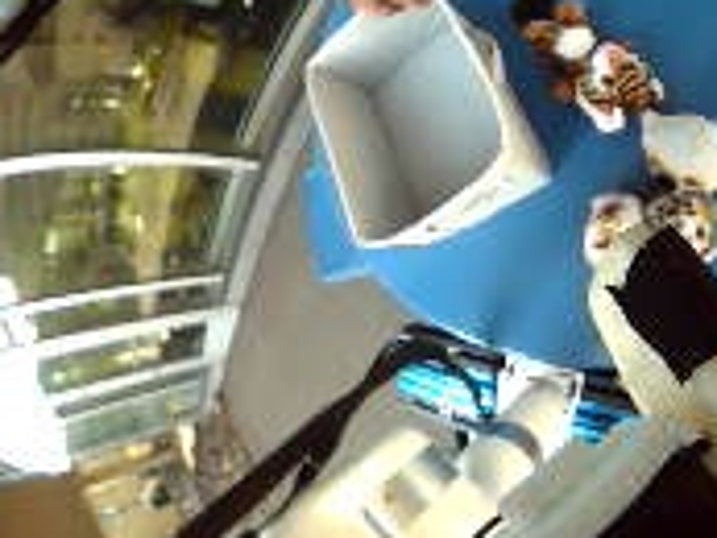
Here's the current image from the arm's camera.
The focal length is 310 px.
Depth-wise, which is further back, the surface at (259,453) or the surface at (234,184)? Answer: the surface at (259,453)
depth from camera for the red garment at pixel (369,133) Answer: I'd need a view that shows the red garment, and this one doesn't.
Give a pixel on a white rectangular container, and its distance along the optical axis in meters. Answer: (412,117), 0.50 m
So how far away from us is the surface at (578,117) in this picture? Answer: 0.32 m
